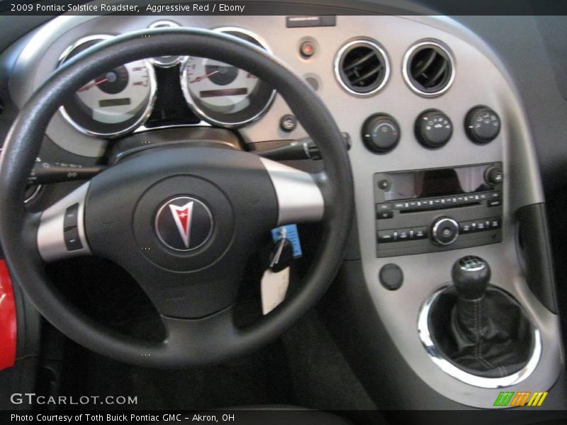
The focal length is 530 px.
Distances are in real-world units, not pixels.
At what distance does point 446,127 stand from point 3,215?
0.76 meters

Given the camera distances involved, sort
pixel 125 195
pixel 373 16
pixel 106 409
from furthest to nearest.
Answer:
pixel 106 409 → pixel 373 16 → pixel 125 195

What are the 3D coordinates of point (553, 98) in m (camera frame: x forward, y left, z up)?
(1.11, -0.56, 0.24)

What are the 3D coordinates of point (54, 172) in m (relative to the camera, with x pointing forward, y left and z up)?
(0.79, 0.34, 0.06)

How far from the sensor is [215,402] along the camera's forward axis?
4.51 feet

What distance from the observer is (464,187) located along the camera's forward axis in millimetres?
1035

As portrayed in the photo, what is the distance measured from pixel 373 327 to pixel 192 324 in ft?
1.23

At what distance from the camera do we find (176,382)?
138 cm

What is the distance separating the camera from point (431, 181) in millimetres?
1021

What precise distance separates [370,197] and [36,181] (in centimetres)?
57

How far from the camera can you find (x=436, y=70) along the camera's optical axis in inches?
40.7

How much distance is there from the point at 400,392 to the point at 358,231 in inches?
11.7

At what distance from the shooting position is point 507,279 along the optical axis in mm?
1058

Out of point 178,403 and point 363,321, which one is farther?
point 178,403

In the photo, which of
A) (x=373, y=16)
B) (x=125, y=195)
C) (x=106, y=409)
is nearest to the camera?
(x=125, y=195)

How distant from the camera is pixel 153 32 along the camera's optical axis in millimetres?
662

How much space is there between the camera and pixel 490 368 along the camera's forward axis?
0.95 m

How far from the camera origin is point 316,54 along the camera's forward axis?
97 centimetres

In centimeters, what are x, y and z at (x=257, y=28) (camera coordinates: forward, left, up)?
(94, 5, 32)

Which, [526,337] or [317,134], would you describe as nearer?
[317,134]

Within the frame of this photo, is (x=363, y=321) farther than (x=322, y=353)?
No

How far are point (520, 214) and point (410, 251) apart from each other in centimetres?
24

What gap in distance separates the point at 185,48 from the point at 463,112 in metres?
0.59
